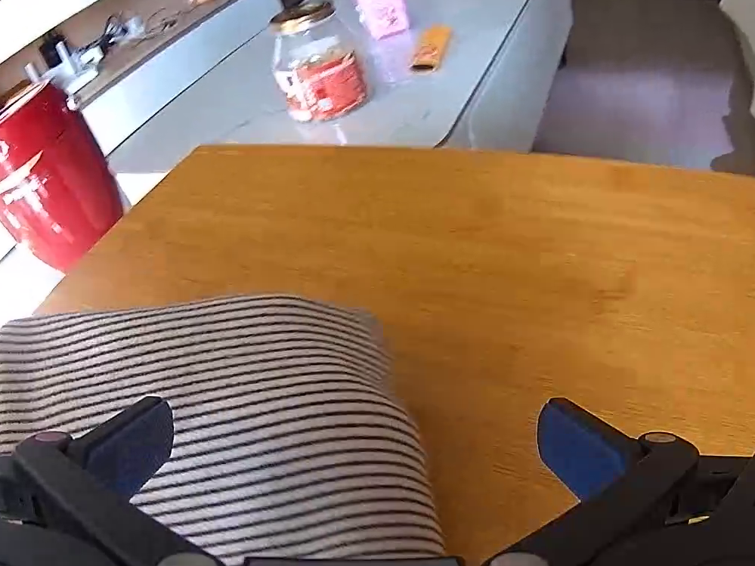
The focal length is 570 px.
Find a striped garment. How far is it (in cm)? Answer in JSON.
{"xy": [269, 454], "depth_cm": 15.3}
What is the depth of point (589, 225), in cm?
28.3
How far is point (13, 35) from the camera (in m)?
1.64
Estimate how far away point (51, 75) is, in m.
1.96
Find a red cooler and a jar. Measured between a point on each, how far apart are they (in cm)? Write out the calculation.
Red cooler: pixel (34, 160), depth ≈ 84.3 cm
Jar: pixel (319, 75), depth ≈ 68.2 cm
Difference across the image ≈ 50.6 cm
Depth difference = 84.3 − 68.2 = 16.1 cm
Total distance = √(difference across the image² + depth difference²) = √(50.6² + 16.1²) = 53.1 cm
